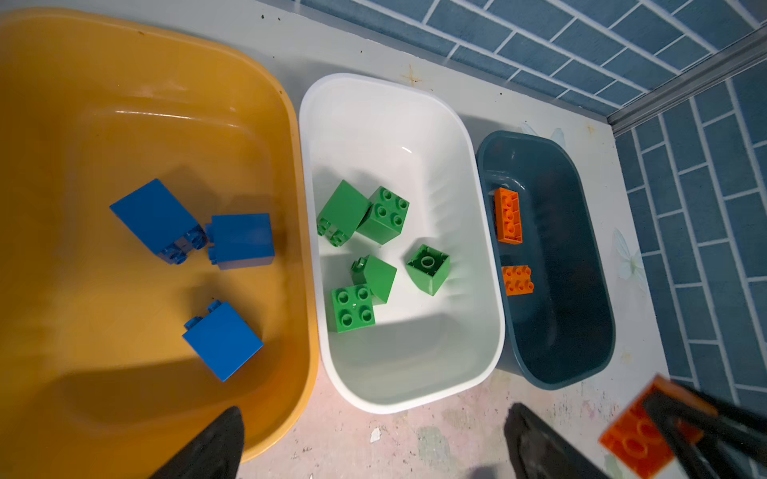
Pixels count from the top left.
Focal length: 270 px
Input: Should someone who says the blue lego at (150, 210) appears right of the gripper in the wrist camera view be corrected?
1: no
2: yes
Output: 2
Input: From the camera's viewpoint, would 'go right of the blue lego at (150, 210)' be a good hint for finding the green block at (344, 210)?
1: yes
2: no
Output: 1
